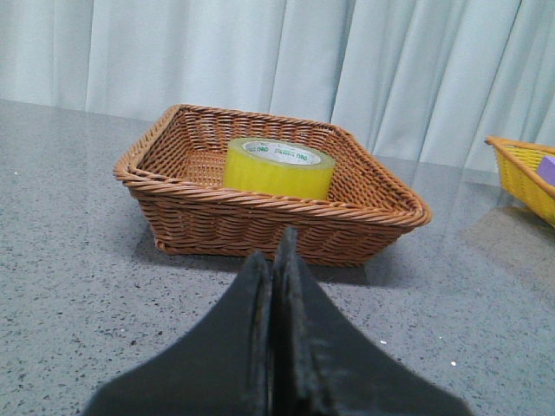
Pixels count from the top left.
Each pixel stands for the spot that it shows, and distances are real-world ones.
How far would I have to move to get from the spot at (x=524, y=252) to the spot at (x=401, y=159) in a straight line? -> 39.2 centimeters.
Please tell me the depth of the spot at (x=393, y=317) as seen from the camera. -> 30.3 centimeters.
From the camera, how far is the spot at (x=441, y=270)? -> 38.9 centimeters.
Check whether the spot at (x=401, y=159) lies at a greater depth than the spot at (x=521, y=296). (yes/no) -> Yes.
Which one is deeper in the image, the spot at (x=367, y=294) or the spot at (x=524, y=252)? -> The spot at (x=524, y=252).
